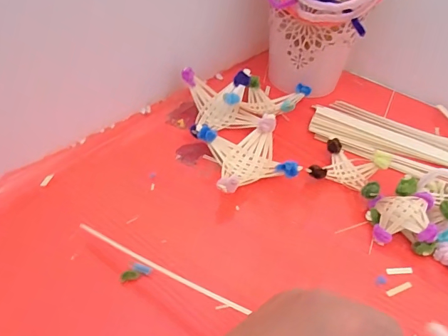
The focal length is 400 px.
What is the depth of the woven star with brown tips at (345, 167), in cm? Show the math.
Endpoints: (326, 143), (391, 162)
Actual size ≈ 6.9 cm
Size in pixels = sqrt((391 - 326)^2 + (162 - 143)^2) = 68 px
Depth = focal length * actual size / size in pixels = 400 * 6.9 / 68 = 40.6 cm
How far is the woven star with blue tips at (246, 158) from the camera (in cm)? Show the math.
Endpoints: (216, 184), (296, 162)
Actual size ≈ 8.3 cm
Size in pixels = sqrt((296 - 216)^2 + (184 - 162)^2) = 83 px
Depth = focal length * actual size / size in pixels = 400 * 8.3 / 83 = 40.0 cm
